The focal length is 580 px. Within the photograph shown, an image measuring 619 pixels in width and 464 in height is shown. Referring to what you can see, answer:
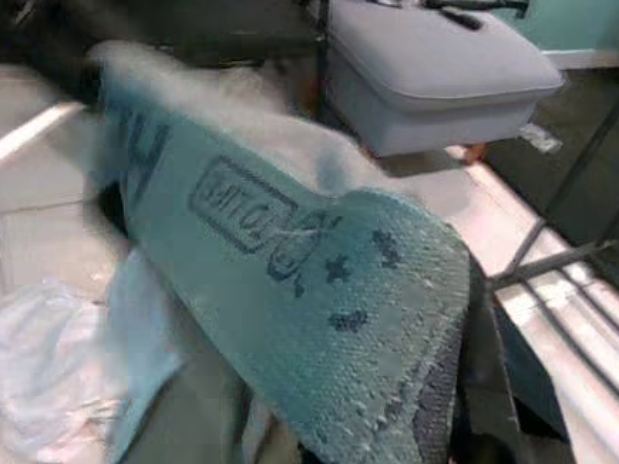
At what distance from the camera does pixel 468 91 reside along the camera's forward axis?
1.146 m

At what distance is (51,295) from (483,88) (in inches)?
34.98

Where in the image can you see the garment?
(315,293)

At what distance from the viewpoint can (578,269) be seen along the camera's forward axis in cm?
126.3

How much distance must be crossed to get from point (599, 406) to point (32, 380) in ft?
3.055

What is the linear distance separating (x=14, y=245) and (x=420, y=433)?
1139mm

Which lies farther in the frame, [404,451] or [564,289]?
[564,289]

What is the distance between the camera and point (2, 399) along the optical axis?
872 mm

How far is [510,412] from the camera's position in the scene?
0.215 ft

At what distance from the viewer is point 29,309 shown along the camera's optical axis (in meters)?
0.948

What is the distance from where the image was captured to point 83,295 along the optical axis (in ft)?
3.320

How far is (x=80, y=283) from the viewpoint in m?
1.036

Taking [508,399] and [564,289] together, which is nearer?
[508,399]

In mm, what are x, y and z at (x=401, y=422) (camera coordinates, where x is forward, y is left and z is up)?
(70, -11, -22)

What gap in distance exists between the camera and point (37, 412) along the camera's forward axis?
0.856m

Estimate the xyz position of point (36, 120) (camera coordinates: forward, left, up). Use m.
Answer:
(1.329, 0.610, 0.253)

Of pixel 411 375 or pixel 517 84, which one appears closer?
pixel 411 375
